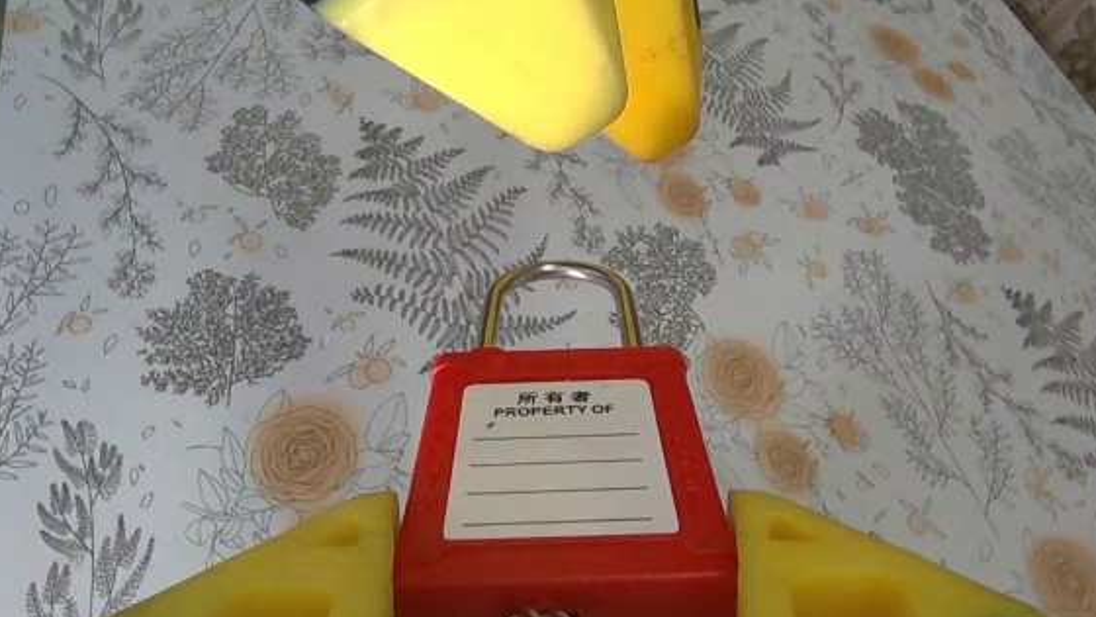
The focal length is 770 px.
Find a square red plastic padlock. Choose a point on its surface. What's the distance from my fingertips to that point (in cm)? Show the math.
Where the fingertips would meet: at (561, 539), depth ≈ 9.3 cm
Square red plastic padlock: at (566, 494), depth ≈ 8.9 cm
Forward = object depth - fingertip depth = 8.9 - 9.3 = -0.4 cm
Right of the fingertips ≈ 0.1 cm
Down from the fingertips ≈ -0.7 cm
Total distance = sqrt(forward^2 + right^2 + down^2) = sqrt((-0.4)^2 + 0.1^2 + (-0.7)^2) = 0.8 cm
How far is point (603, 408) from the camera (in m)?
0.10
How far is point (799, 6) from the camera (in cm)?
54.8
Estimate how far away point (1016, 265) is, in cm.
45.2
